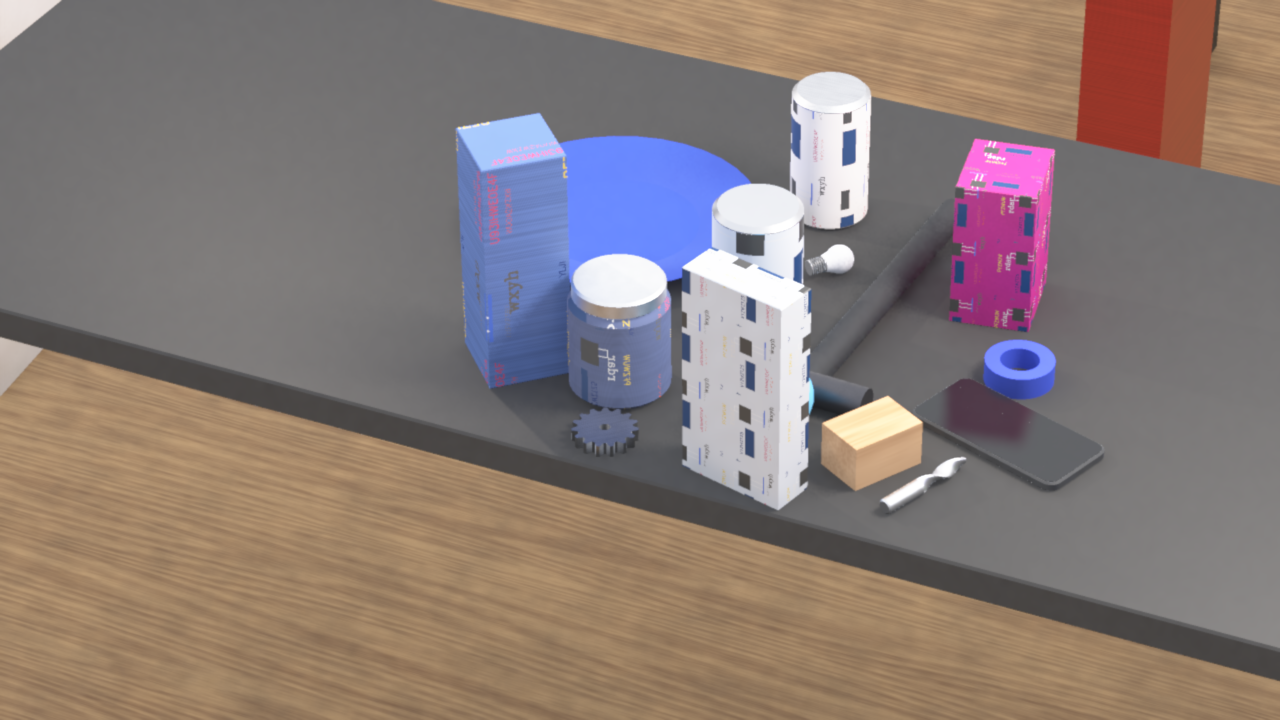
Of the spot at pixel (713, 167) and the box located at (745, 377), the shallower in depth is the box located at (745, 377).
The distance from the camera to the block located at (871, 443) is 2.70 meters.
The spot at pixel (692, 510) sits 2.72 meters from the camera.
Between the spot at pixel (479, 207) and the spot at pixel (779, 72), the one more in the foreground is the spot at pixel (479, 207).
The depth of the gear located at (605, 432) is 2.76 meters.
Relative to the camera, the spot at pixel (846, 259) sits at a depth of 2.95 meters.
